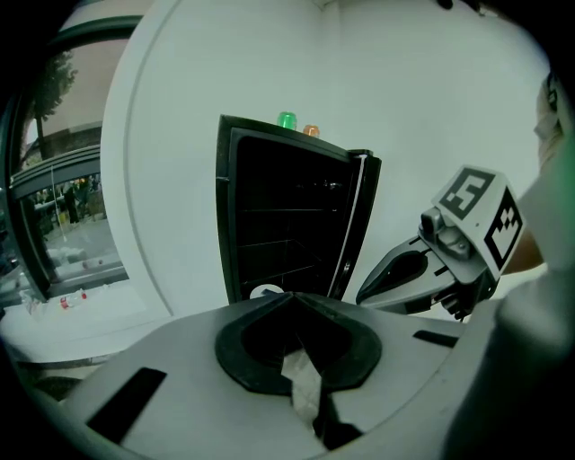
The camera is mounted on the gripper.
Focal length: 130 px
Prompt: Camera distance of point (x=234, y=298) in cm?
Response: 30.4

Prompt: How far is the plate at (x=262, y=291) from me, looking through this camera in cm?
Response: 57.1

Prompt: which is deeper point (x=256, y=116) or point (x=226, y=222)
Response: point (x=256, y=116)

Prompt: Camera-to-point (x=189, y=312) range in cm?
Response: 55.7

